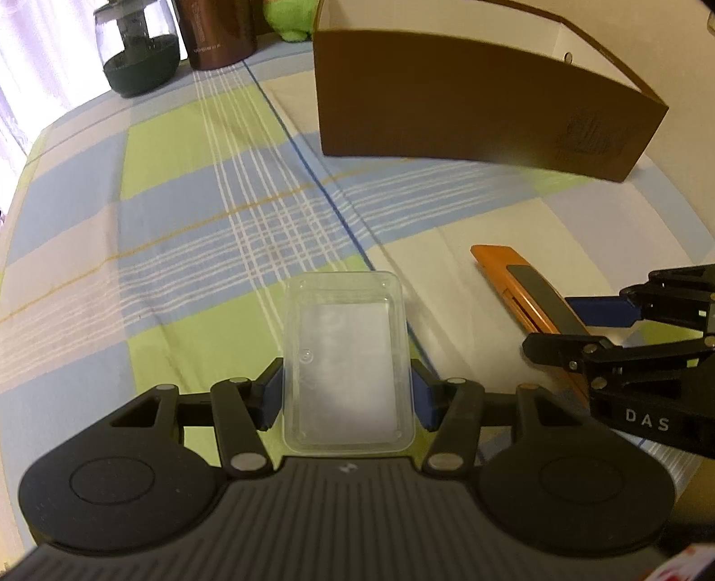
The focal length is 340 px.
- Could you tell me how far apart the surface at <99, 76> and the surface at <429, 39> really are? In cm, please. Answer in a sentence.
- It's about 54.1 centimeters.
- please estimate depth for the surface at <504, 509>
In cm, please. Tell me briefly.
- 4.5 centimeters from the camera.
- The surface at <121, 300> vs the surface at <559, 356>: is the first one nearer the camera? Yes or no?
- no
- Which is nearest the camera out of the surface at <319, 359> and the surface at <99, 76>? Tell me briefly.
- The surface at <319, 359>, I think.
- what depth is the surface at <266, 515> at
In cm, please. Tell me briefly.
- Roughly 4.6 centimeters.
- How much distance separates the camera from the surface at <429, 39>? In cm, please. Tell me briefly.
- Depth: 17.6 centimeters.
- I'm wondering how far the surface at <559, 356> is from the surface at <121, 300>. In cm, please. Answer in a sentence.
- My estimate is 28.5 centimeters.
